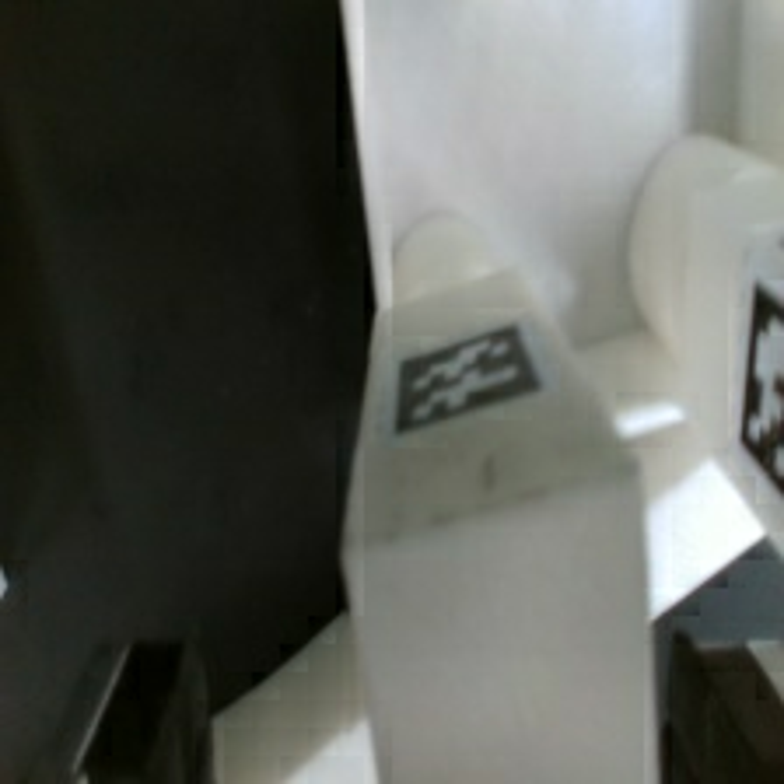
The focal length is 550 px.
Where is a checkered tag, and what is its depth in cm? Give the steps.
Pixel: (495, 365)
Edge pixels: (401, 396), (525, 357)
Apparent size = sqrt((525 - 401)**2 + (396 - 357)**2) = 130 px
Real size ~ 1.9 cm
Distance = focal length * real size / apparent size = 550 * 1.9 / 130 = 8.0 cm
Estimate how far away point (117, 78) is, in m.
0.13
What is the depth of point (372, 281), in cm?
14.7
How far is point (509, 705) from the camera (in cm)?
6.1
